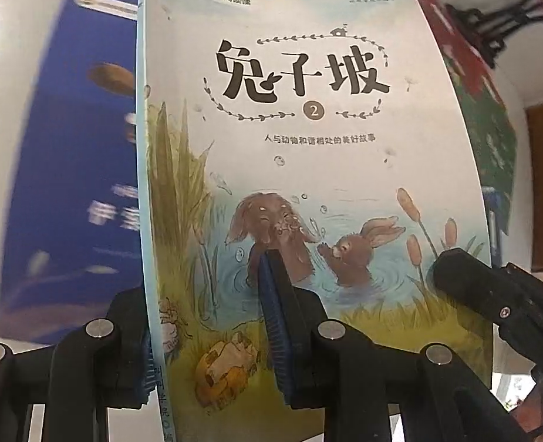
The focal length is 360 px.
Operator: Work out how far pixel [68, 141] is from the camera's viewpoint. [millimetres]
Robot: Roughly 170 millimetres
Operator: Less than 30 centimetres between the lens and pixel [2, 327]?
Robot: Yep
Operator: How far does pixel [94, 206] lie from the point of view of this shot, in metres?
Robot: Roughly 0.179 metres
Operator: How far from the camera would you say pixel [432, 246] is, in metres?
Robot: Roughly 0.147 metres
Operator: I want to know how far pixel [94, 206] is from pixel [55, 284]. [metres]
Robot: Roughly 0.049 metres
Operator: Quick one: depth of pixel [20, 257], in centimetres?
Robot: Roughly 15.5 centimetres
